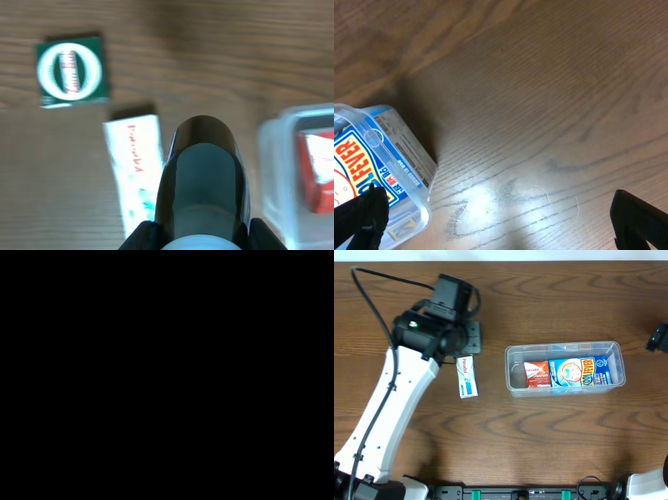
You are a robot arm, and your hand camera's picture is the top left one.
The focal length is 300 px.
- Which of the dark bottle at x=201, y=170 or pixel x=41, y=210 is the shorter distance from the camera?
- The dark bottle at x=201, y=170.
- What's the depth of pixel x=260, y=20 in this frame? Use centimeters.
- About 33.2 centimeters.
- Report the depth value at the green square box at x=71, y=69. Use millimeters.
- About 303 millimeters.
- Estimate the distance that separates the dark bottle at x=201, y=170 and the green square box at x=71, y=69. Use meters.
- About 0.234 meters.
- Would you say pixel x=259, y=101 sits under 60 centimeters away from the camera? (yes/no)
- Yes.
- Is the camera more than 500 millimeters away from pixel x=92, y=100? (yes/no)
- No.
